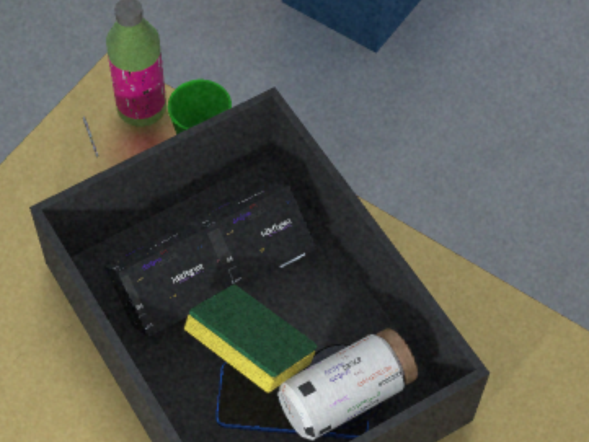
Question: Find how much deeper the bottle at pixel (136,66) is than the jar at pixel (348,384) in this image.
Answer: around 0.2 m

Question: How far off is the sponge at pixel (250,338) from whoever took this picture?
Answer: around 1.3 m

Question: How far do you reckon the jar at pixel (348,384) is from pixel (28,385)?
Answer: around 0.4 m

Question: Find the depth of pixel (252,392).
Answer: around 1.4 m

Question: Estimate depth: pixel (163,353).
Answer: around 1.4 m

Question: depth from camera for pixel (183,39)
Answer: around 2.8 m

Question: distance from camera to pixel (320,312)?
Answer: around 1.4 m

